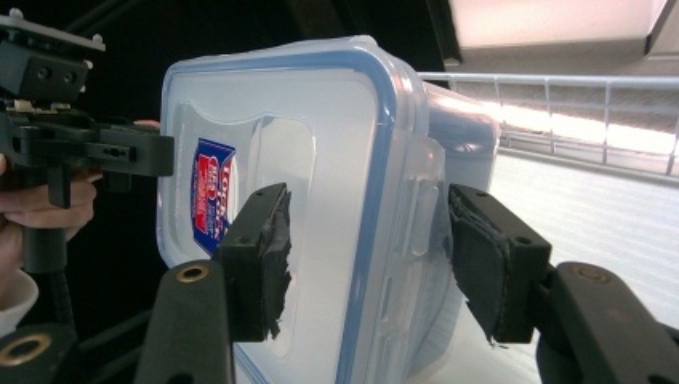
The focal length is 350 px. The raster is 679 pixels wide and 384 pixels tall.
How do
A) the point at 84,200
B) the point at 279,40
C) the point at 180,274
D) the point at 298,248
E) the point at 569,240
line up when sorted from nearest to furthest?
the point at 180,274 → the point at 298,248 → the point at 84,200 → the point at 569,240 → the point at 279,40

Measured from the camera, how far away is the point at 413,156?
83 millimetres

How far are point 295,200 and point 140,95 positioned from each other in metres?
1.131

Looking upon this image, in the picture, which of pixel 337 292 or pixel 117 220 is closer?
pixel 337 292

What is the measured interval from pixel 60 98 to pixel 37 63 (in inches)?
1.09

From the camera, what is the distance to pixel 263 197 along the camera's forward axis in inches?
3.70

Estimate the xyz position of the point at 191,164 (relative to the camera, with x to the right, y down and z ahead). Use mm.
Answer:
(-89, -17, 210)

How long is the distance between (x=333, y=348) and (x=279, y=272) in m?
0.027

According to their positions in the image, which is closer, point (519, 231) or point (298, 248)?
point (519, 231)

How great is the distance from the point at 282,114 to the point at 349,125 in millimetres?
48

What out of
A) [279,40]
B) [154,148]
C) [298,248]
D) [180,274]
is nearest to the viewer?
[180,274]

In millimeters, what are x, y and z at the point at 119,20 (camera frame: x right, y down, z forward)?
(-603, -472, 948)

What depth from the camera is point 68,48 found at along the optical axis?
0.783ft

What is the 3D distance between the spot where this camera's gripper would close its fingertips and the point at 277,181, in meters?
0.041

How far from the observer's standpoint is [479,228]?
0.275 feet

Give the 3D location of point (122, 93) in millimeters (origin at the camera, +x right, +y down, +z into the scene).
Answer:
(-632, -286, 1009)

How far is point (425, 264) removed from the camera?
0.307 ft

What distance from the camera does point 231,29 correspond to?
3.903 feet

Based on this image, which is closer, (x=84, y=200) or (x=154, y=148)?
(x=154, y=148)

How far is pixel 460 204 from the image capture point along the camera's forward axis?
9.4cm

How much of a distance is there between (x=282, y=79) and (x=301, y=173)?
0.036m

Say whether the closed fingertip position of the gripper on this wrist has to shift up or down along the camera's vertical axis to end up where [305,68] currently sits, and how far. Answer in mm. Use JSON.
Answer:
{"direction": "up", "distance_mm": 44}

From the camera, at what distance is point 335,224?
0.304 feet

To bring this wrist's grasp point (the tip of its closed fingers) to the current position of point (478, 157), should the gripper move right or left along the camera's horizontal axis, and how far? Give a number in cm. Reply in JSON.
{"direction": "right", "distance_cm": 4.4}

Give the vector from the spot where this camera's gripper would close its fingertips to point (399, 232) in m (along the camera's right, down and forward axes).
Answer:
(0.006, 0.004, -0.027)

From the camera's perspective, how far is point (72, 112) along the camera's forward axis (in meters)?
0.244
